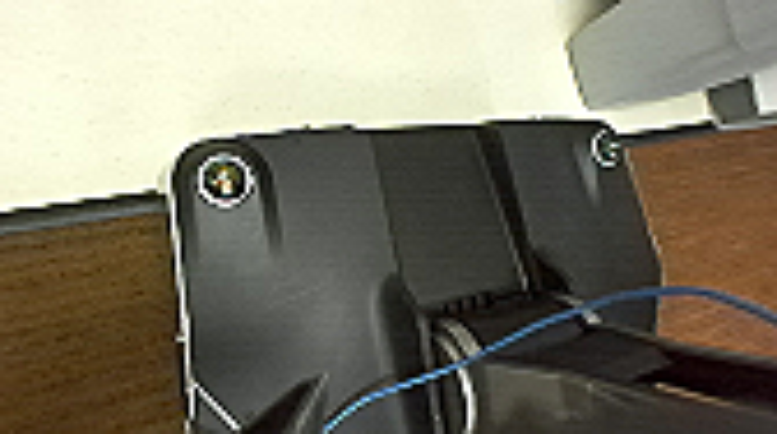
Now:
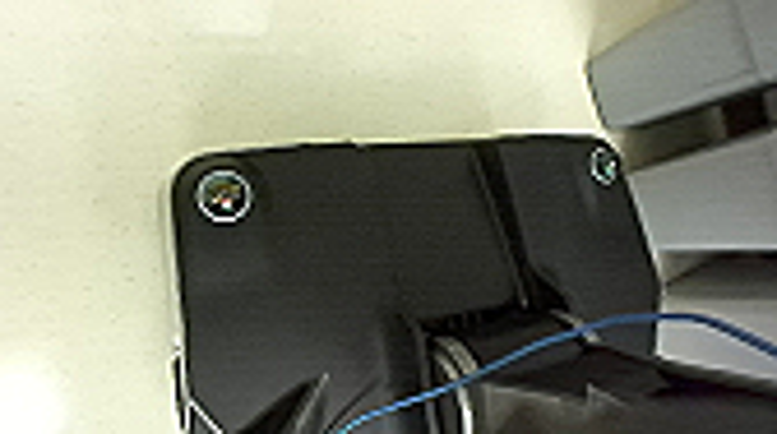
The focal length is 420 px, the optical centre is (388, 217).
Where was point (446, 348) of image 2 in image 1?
[447, 330]
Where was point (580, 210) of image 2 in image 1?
[580, 191]
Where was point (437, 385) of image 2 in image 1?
[438, 366]
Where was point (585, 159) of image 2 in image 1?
[585, 141]
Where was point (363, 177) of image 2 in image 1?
[363, 161]
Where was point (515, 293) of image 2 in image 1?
[515, 275]
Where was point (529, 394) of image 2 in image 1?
[531, 374]
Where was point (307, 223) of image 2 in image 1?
[307, 207]
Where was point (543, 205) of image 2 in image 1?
[543, 187]
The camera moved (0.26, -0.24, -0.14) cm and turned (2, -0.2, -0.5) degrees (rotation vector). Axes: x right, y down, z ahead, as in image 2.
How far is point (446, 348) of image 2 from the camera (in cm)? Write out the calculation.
Match in image 1: (447, 330)
Lens distortion: small
With the camera's turn undone = (447, 330) rotated by (-2, 0.2, 0.5) degrees = (448, 346)
Parallax in x = 448 − 446 = 2 px, too small to triangulate
Depth ≈ 41.1 cm
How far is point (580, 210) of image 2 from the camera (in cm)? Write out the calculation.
Match in image 1: (580, 191)
Lens distortion: small
With the camera's turn undone = (580, 191) rotated by (-2, 0.2, 0.5) degrees = (582, 207)
Parallax in y = 207 − 210 = -3 px, too small to triangulate
Depth ≈ 60.1 cm
